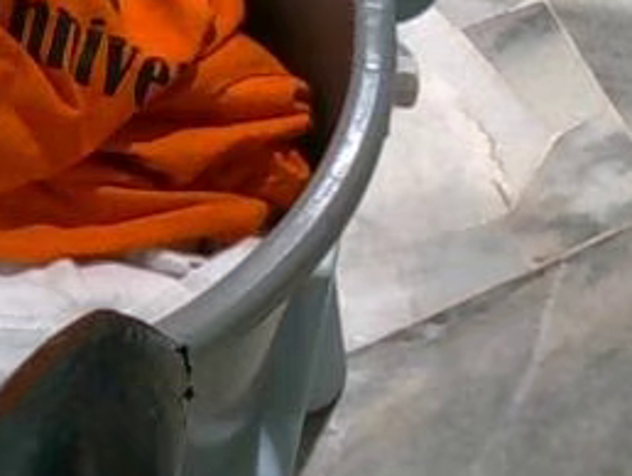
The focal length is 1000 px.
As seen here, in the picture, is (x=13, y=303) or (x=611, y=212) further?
(x=611, y=212)

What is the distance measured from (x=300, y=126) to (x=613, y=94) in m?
0.77

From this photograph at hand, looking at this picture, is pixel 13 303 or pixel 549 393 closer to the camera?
pixel 13 303

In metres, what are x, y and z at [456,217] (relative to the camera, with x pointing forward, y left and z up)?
(0.997, -0.144, 0.018)

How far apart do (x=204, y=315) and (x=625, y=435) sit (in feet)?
2.30

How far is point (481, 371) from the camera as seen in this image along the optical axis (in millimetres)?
915

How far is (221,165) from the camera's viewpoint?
1.218 ft

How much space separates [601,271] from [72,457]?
0.95 meters

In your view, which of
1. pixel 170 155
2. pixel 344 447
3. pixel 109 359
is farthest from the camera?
pixel 344 447

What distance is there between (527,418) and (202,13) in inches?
24.50

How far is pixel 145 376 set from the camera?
0.300 feet

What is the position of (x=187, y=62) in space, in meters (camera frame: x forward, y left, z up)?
(0.361, 0.044, 0.060)

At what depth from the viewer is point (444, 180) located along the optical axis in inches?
40.03

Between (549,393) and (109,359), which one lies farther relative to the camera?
(549,393)

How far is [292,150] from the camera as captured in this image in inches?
15.50

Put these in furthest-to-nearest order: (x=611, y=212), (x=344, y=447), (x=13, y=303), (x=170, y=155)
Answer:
(x=611, y=212) → (x=344, y=447) → (x=170, y=155) → (x=13, y=303)

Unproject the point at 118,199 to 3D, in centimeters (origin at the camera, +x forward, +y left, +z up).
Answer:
(34.8, 6.6, 1.1)

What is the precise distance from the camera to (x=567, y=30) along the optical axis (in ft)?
3.67

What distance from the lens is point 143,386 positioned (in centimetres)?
9.0

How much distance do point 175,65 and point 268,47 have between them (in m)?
0.09

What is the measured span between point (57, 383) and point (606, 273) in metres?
0.95

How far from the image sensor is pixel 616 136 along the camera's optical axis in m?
1.05

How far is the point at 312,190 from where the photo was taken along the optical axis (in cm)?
32.4
